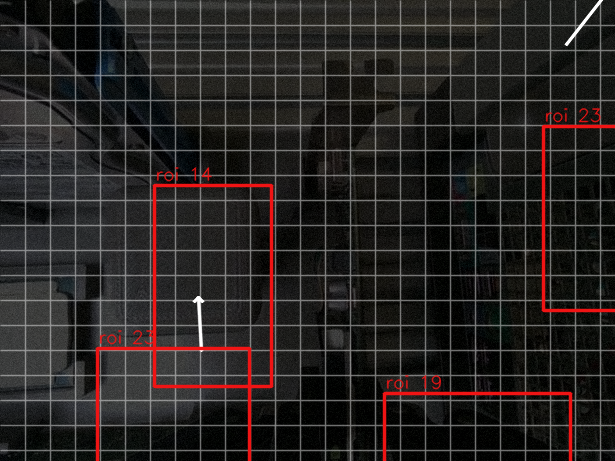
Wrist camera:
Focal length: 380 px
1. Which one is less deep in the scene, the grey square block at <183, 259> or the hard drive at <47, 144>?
The closer one is the grey square block.
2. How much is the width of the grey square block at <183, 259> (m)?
About 0.029 m across.
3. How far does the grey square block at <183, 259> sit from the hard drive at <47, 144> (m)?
The distance is about 0.071 m.
